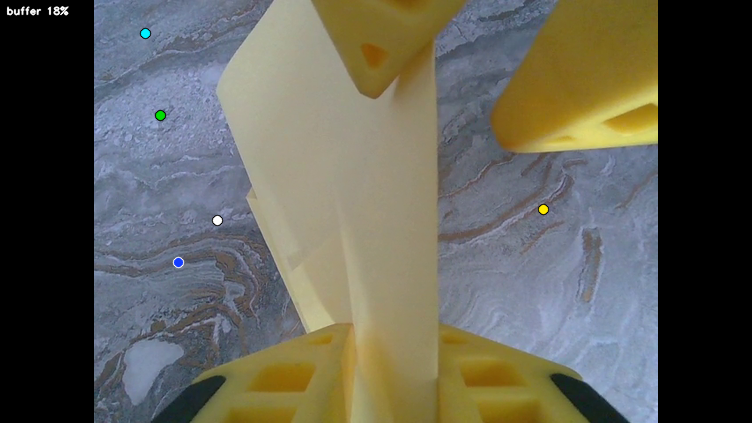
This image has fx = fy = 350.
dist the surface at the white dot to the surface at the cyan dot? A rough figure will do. About 13 centimetres, straight-line.
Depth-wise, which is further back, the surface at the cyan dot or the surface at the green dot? The surface at the cyan dot, I'd say.
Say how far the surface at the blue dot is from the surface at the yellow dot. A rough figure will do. ~13 centimetres
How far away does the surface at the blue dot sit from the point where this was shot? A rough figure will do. The surface at the blue dot sits about 13 centimetres away.
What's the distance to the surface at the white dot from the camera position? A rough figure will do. Somewhere near 13 centimetres.
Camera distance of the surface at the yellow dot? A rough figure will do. Somewhere near 12 centimetres.
